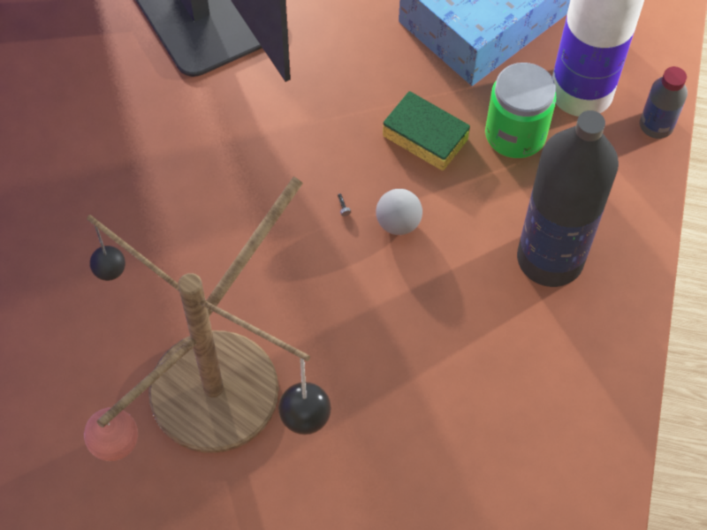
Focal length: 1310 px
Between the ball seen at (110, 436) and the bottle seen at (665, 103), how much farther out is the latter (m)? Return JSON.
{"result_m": 0.34}

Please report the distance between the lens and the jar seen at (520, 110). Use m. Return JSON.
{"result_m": 1.67}

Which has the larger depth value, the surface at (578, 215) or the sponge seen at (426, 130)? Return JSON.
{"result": "sponge seen at (426, 130)"}

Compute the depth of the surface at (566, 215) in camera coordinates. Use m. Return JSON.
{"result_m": 1.51}

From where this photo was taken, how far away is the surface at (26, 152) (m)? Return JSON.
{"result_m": 1.76}

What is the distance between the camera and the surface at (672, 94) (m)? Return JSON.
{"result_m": 1.70}

